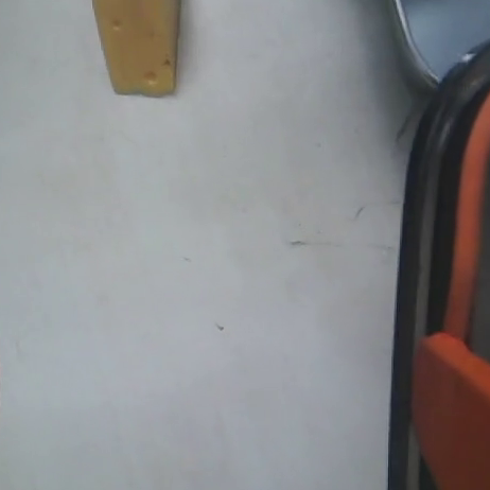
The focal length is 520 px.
<question>How much do the fingers need to go left or right to get in line with the cheese at (x=138, y=44)? (Unit: millimetres)</question>
<answer>33 millimetres to the left</answer>
<question>up or down, end-effector frame, gripper line to the cheese at (x=138, y=44), how far
(Unit: millimetres)</question>
<answer>69 millimetres up</answer>
<question>Ignoring left-right and up-down, how far ahead of the fingers along the approach axis is the cheese at (x=138, y=44)? (Unit: millimetres)</question>
<answer>164 millimetres</answer>
